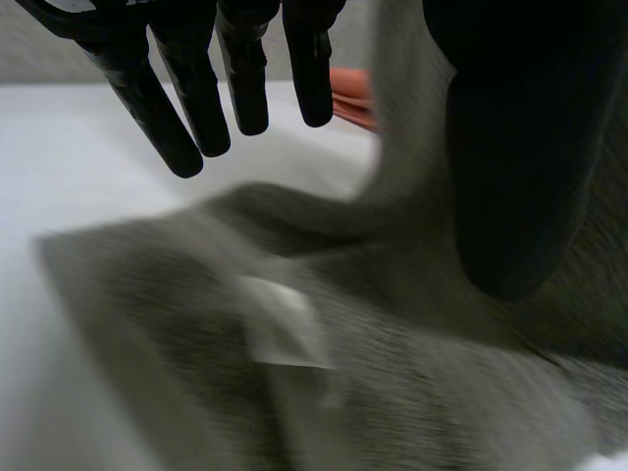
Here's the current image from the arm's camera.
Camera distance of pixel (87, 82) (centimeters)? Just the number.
58.5
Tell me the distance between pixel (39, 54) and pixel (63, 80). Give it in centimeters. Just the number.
4.2
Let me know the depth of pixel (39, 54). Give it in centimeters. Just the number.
53.4
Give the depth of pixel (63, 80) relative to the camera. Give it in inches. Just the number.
22.3
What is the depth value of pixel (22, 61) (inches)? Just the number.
20.7
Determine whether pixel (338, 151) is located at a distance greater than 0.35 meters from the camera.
Yes.
